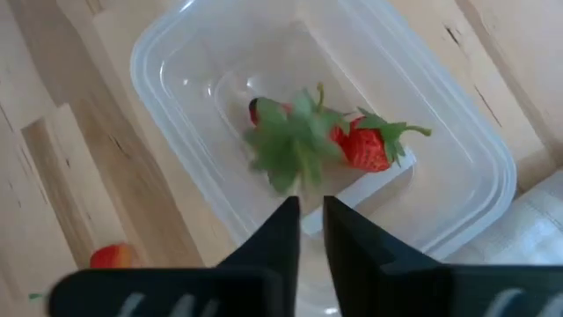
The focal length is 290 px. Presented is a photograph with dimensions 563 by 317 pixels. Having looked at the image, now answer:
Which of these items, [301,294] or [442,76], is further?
[301,294]

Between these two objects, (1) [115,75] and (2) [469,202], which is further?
(1) [115,75]

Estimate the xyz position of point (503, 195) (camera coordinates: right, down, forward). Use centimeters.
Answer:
(9.4, 1.6, 12.4)

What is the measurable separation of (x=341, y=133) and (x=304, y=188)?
4.8cm

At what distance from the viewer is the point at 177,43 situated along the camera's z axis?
0.508 ft

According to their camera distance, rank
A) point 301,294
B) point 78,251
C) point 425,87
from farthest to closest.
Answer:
point 78,251 → point 301,294 → point 425,87

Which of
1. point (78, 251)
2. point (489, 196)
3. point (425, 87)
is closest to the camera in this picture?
point (489, 196)

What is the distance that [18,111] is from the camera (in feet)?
0.703

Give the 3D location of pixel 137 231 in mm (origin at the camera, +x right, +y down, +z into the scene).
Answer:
(-106, 50, 199)

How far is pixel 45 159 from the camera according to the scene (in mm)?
210

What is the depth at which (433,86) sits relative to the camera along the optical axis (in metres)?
0.156

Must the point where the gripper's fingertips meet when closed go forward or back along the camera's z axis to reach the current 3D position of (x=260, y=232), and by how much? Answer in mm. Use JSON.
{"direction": "back", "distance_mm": 35}

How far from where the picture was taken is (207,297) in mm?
36

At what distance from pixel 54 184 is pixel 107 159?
0.047 metres

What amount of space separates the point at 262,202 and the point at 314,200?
34 mm

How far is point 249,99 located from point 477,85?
0.144m

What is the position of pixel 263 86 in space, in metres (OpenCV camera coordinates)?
(-0.017, -0.049, 0.191)

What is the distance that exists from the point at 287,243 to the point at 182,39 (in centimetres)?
13.5

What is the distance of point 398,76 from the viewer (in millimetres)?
179

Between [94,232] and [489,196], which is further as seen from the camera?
[94,232]

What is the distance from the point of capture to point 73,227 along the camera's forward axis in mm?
205

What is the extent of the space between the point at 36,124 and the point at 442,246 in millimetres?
279

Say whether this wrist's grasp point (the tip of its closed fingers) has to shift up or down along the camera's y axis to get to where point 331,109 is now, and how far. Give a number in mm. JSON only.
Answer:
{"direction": "up", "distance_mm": 51}

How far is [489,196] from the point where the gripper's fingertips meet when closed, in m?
0.081

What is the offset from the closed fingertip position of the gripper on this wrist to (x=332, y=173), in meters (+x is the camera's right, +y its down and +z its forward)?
(0.017, -0.010, 0.074)

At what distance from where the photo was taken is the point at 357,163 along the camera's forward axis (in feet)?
0.523

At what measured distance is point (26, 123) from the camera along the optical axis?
0.213 meters
